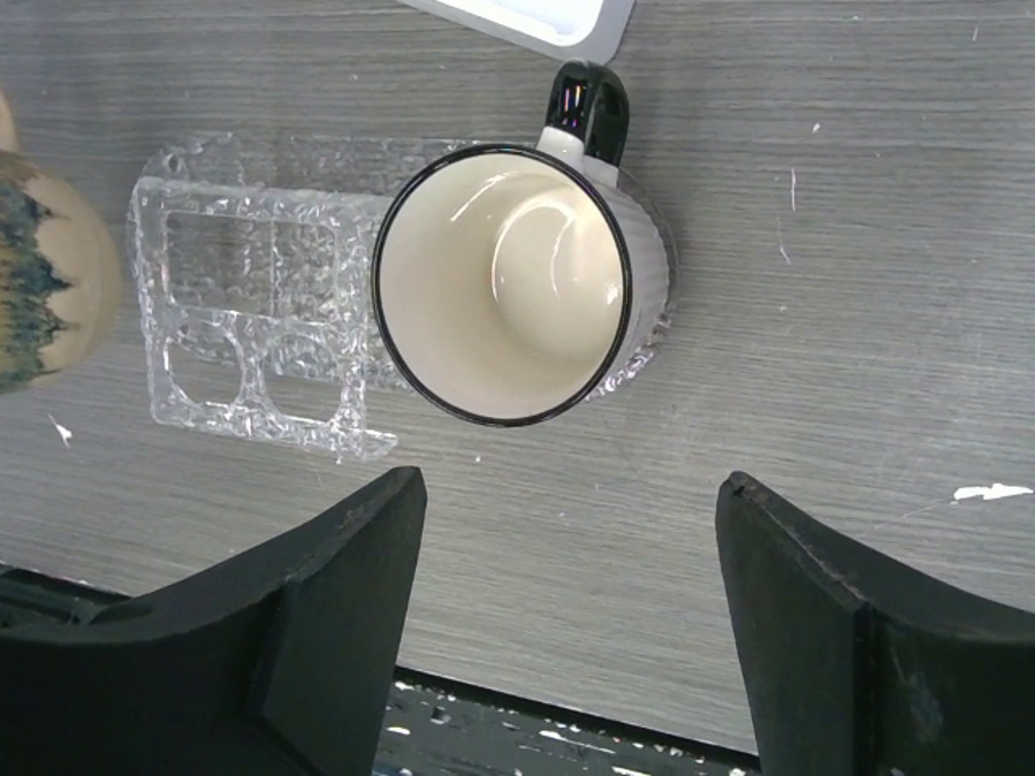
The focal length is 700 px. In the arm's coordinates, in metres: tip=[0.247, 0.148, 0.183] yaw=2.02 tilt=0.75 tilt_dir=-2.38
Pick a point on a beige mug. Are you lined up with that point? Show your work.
Beige mug: at (13, 270)
Spot straight below the gripper: (677, 375)
Offset right in the picture ~ -0.232 m
Offset up in the picture ~ 0.046 m
Picture right, in the arm's axes = (cos(yaw), sin(yaw)) = (cos(2.02), sin(2.02)) = (-0.434, 0.901)
Picture up, in the arm's axes = (-sin(yaw), cos(yaw)) = (-0.901, -0.434)
Move = offset right * picture right + offset up * picture up = -0.232 * (-0.434, 0.901) + 0.046 * (-0.901, -0.434) = (0.059, -0.229) m
New position = tip + move = (0.247, 0.148) + (0.059, -0.229) = (0.306, -0.081) m
Distance to move = sqrt(0.059**2 + (-0.229)**2) = 0.236 m
Lined up (within 0.02 m)? 0.236 >= 0.02, so no
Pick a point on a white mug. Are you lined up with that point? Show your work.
White mug: at (518, 249)
Spot straight below the gripper: (677, 375)
Offset right in the picture ~ -0.068 m
Offset up in the picture ~ 0.055 m
Picture right, in the arm's axes = (cos(yaw), sin(yaw)) = (cos(2.02), sin(2.02)) = (-0.434, 0.901)
Picture up, in the arm's axes = (-sin(yaw), cos(yaw)) = (-0.901, -0.434)
Move = offset right * picture right + offset up * picture up = -0.068 * (-0.434, 0.901) + 0.055 * (-0.901, -0.434) = (-0.020, -0.085) m
New position = tip + move = (0.247, 0.148) + (-0.020, -0.085) = (0.227, 0.063) m
Distance to move = sqrt((-0.020)**2 + (-0.085)**2) = 0.087 m
Lined up (within 0.02 m)? 0.087 >= 0.02, so no
